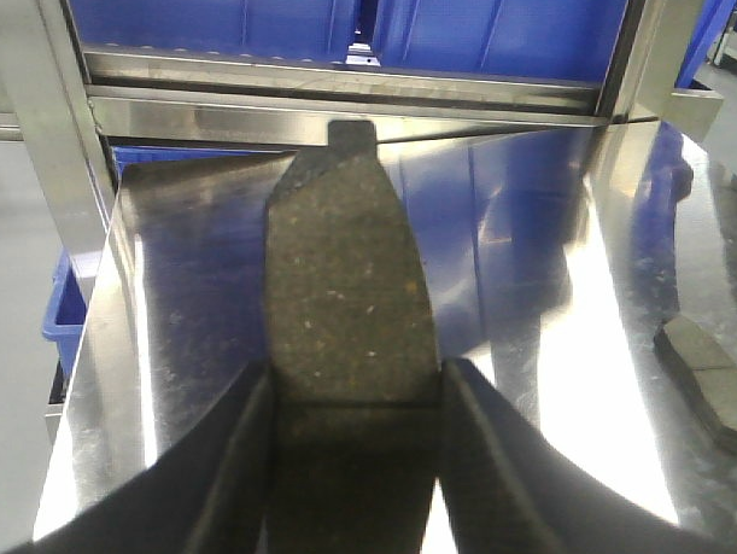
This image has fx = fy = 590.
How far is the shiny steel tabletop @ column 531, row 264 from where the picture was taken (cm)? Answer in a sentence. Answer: It's roughly 49.5 cm from the lens.
